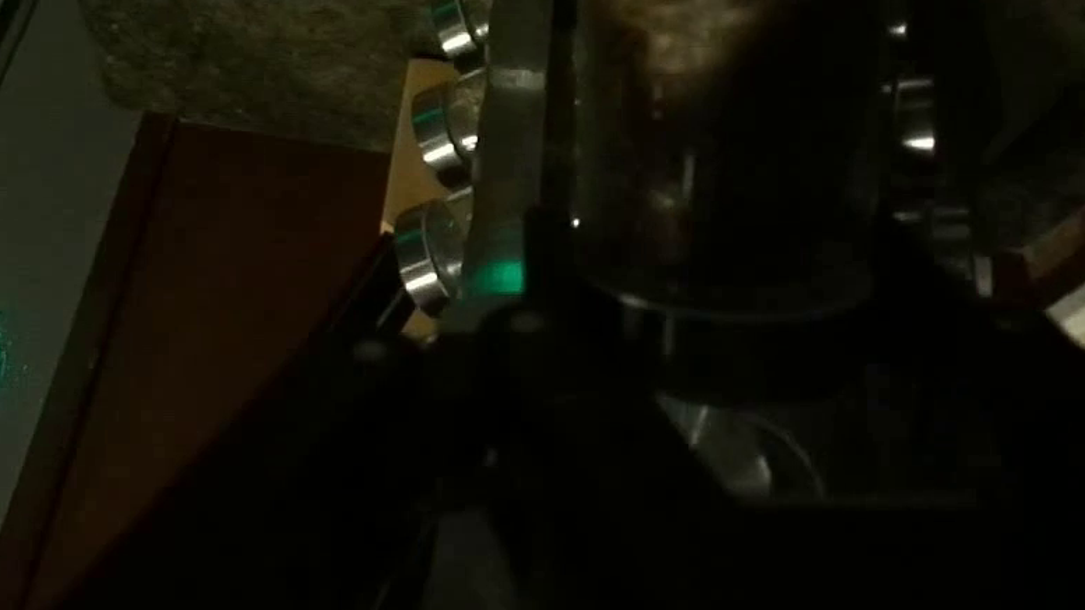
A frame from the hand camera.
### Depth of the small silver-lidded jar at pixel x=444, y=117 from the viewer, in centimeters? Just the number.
40.2

